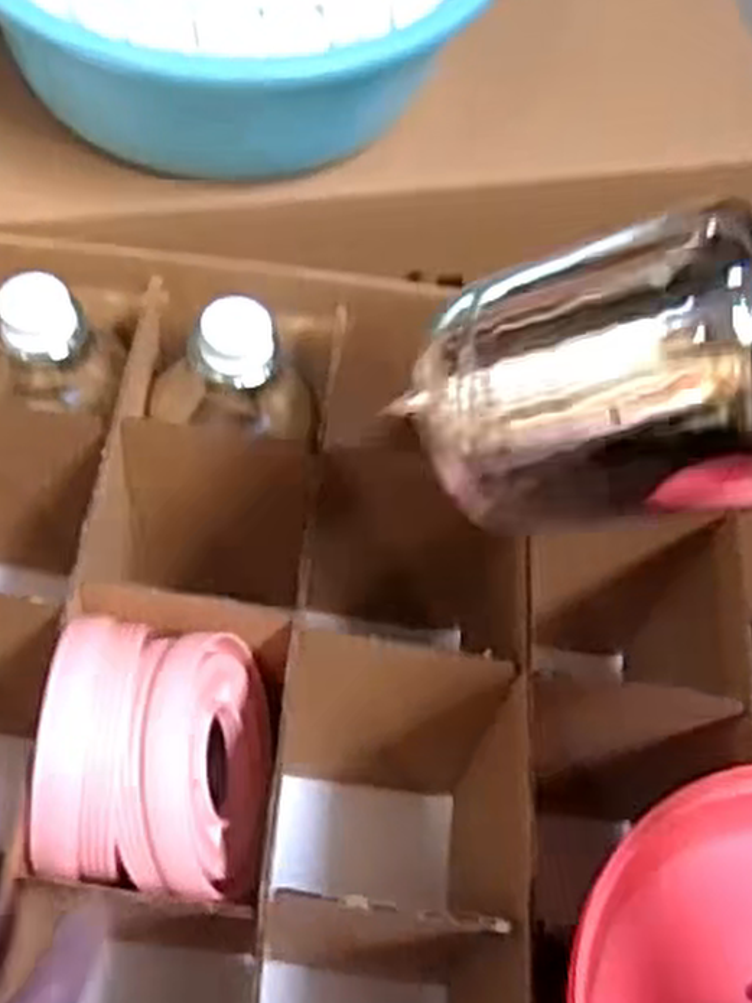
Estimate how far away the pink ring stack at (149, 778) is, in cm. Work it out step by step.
Endpoints: (144, 625), (144, 896)
Real size ≈ 13.8 cm
Size in pixels = 896 - 625 = 271 px
Focal length ≈ 1160 px
Depth = focal length · real size / size in pixels = 1160 · 13.8 / 271 = 59.1 cm
